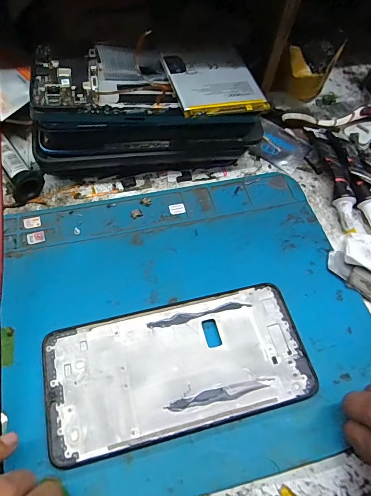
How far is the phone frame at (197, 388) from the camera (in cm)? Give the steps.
Edge pixels: (46, 407), (297, 332)
True size ≈ 16.3 cm
Size in pixels = √((297 − 46)² + (407 − 332)²) = 262 px
Focal length ≈ 360 px
Depth = focal length × true size / size in pixels = 360 × 16.3 / 262 = 22.4 cm
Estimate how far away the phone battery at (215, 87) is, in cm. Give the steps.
Edge pixels: (161, 55), (268, 108)
True size ≈ 8.6 cm
Size in pixels = √((268 − 161)² + (108 − 55)²) = 119 px
Depth = focal length × true size / size in pixels = 360 × 8.6 / 119 = 26.0 cm
